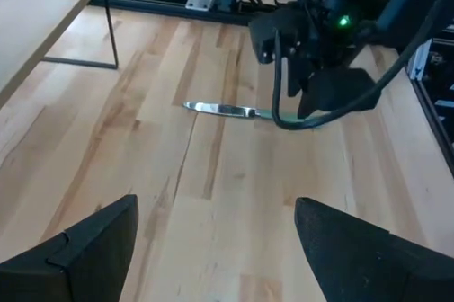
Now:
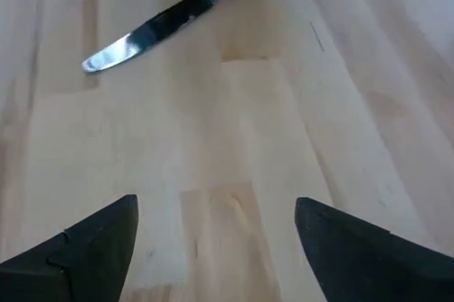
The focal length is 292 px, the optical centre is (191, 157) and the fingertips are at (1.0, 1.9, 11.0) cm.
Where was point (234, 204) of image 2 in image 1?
[269, 292]
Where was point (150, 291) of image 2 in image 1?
out of view
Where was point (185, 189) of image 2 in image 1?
[244, 273]
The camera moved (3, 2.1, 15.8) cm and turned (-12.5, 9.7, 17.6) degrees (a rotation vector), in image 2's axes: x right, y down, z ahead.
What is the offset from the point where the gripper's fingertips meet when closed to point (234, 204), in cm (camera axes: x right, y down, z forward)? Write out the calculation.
Same point in image 1: (269, 292)
Lens distortion: small
With the camera's turn undone = (269, 292) rotated by (12.5, -9.7, -17.6) degrees = (239, 199)
Parallax in x = 239 - 234 = 5 px, too small to triangulate
Depth by eye ~ 16.5 cm
Right of the camera = (x - centre x) * depth / focal length = (234 - 191) * 16.5 / 292 = 2.4 cm
Down from the camera = (y - centre y) * depth / focal length = (204 - 157) * 16.5 / 292 = 2.7 cm
From the fingertips = (right, down, depth) - fingertips = (2.4, 2.7, 16.5) - (1.0, 1.9, 11.0) = (1.4, 0.8, 5.5) cm
If I closed now, would that point be between the fingertips? no
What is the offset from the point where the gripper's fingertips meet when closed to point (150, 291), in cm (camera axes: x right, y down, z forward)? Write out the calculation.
Same point in image 1: out of view, so can't triangulate
Depth by eye ~ 14.4 cm
Right of the camera = (x - centre x) * depth / focal length = (150 - 191) * 14.4 / 292 = -2.0 cm
Down from the camera = (y - centre y) * depth / focal length = (291 - 157) * 14.4 / 292 = 6.6 cm
From the fingertips = (right, down, depth) - fingertips = (-2.0, 6.6, 14.4) - (1.0, 1.9, 11.0) = (-3.0, 4.7, 3.4) cm
If I closed now, would that point be between the fingertips? no
